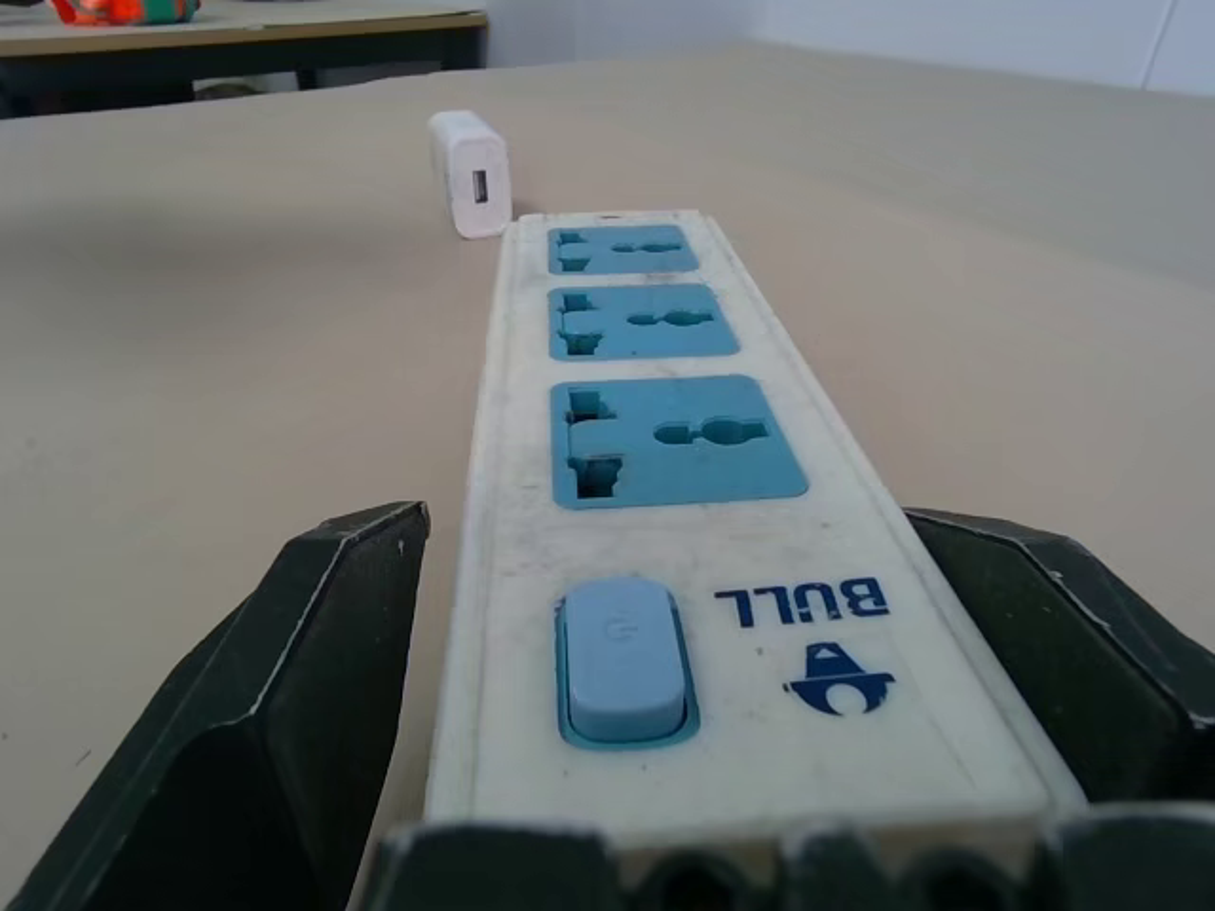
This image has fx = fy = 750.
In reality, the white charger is 1.1 inches wide.
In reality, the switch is 0.4 inches wide.
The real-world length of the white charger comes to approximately 2.0 inches.
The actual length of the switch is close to 0.7 inches.
